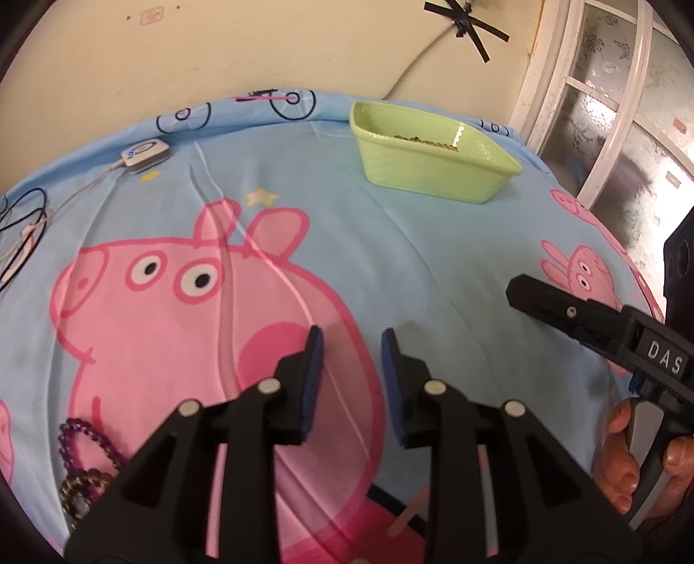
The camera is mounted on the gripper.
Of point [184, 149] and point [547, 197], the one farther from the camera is point [547, 197].
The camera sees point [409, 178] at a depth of 226 mm.
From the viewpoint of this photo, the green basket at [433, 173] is 217 mm away.
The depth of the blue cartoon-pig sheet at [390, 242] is 186 mm.
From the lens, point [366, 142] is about 204 mm away.
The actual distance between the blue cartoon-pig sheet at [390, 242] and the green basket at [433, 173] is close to 87 mm.
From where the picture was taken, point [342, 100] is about 343 mm away.
